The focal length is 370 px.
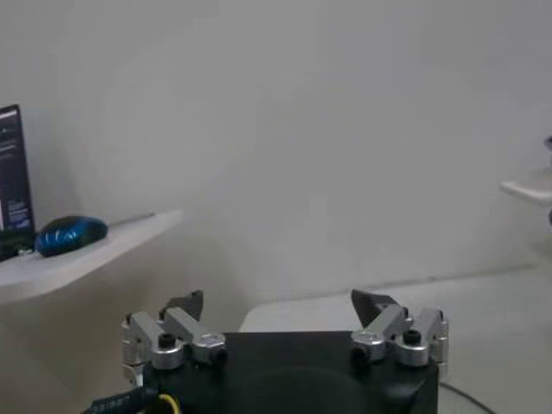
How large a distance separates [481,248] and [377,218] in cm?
17.2

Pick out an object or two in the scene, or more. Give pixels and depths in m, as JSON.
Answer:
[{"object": "mouse", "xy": [70, 234], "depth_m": 0.412}]

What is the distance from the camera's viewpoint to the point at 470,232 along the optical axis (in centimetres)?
62.3

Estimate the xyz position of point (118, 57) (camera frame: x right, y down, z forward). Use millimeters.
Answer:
(-308, -291, 710)

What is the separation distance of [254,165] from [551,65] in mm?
474

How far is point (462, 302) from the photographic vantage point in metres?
0.54

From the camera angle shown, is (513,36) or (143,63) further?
(143,63)

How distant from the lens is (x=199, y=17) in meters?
0.66

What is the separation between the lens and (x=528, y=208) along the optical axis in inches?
23.51

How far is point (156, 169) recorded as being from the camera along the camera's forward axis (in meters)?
0.72

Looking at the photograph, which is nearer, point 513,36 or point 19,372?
point 513,36

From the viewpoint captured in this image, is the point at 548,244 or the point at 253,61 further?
the point at 253,61

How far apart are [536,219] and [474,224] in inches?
3.39

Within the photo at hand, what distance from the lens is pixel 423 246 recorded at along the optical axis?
25.28 inches

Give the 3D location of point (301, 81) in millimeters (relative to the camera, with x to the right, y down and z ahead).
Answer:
(43, -214, 641)

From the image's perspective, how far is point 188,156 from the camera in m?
0.71

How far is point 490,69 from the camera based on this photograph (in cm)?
57.9

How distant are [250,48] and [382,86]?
0.775ft
